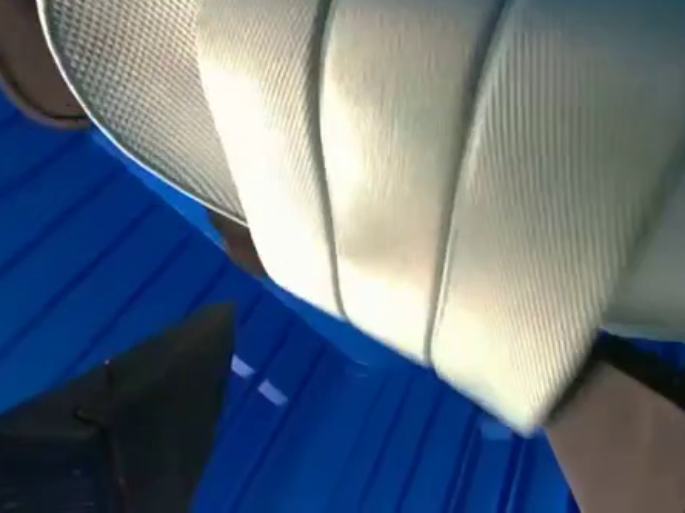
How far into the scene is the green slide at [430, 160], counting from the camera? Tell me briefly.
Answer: Roughly 7.6 cm.
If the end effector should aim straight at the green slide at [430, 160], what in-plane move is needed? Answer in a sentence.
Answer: Move the gripper 0.4 cm to the right and 4.1 cm up.
